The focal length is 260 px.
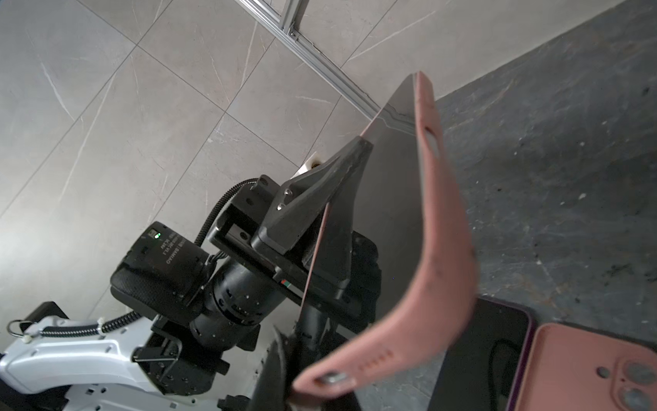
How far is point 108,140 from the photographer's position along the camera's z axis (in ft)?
1.877

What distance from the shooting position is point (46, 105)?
52.6 centimetres

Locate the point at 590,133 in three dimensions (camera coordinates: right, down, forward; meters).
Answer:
(0.296, -0.077, 0.327)

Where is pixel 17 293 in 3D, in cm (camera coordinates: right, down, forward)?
(-67.5, 17.8, 49.6)

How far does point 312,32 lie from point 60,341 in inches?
31.15

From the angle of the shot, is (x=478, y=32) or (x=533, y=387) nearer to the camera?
(x=533, y=387)

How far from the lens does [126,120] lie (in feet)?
1.928

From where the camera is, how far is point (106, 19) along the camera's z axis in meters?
0.578

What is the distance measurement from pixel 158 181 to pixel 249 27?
18.64 inches

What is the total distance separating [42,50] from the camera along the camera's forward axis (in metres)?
0.527

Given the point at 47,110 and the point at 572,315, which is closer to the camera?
the point at 572,315

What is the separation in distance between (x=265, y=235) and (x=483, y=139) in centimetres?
44.6

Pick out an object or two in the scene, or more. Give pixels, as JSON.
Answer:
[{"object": "case", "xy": [439, 254]}, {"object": "phone", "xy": [391, 214]}]

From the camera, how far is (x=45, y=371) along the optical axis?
0.234 m

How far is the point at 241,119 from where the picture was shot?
698 millimetres

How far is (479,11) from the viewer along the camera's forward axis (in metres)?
0.500

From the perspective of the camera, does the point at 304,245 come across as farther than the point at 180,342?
No

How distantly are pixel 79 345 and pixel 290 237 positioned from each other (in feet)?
0.886
